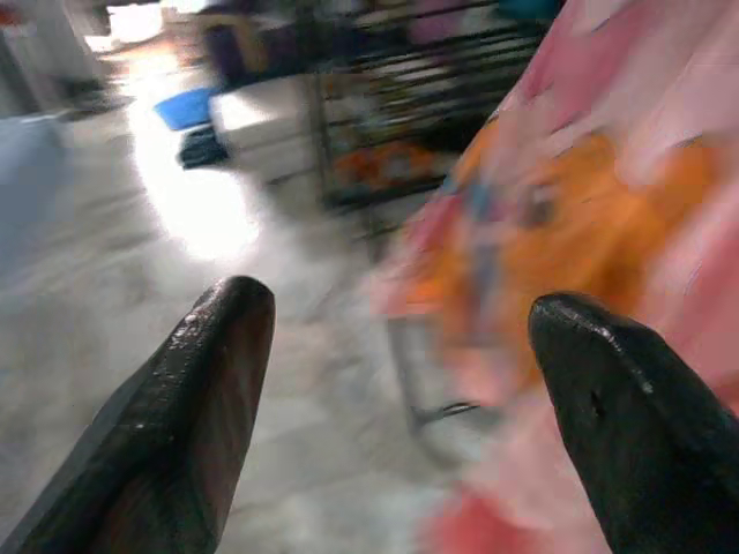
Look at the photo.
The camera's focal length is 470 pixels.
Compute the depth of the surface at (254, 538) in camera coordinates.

The camera is 0.772 m from the surface at (254, 538).

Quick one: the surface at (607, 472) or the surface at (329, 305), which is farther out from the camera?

The surface at (329, 305), by depth.

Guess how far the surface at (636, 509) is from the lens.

Around 0.066 m.

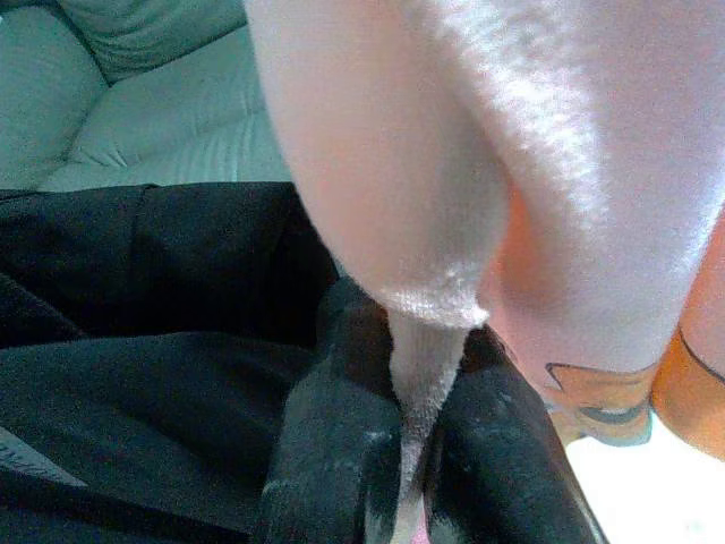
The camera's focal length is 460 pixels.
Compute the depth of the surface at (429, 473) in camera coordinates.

The camera is 0.067 m from the surface at (429, 473).

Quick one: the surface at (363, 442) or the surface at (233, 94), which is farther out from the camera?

The surface at (233, 94), by depth.

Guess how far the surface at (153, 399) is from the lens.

Around 0.195 m.

